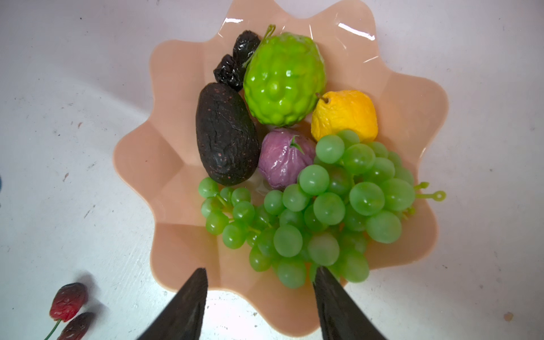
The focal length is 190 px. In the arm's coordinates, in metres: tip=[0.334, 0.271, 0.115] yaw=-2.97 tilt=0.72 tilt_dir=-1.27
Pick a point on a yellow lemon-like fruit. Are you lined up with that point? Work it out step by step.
Yellow lemon-like fruit: at (344, 116)
Spot straight below the gripper: (266, 260)
Offset right in the picture ≈ 0.060 m
Offset up in the picture ≈ 0.094 m
Picture right, in the arm's axes = (cos(yaw), sin(yaw)) = (cos(-2.97), sin(-2.97)) = (-0.985, -0.171)
Picture up, in the arm's axes = (-sin(yaw), cos(yaw)) = (0.171, -0.985)
Move = offset right * picture right + offset up * picture up = 0.060 * (-0.985, -0.171) + 0.094 * (0.171, -0.985) = (-0.043, -0.103) m
Target = tip + move = (0.334, 0.271) + (-0.043, -0.103) = (0.291, 0.168) m
Length of the move = sqrt((-0.043)^2 + (-0.103)^2) = 0.112 m
Lined up (within 0.02 m)? 0.112 >= 0.02, so no
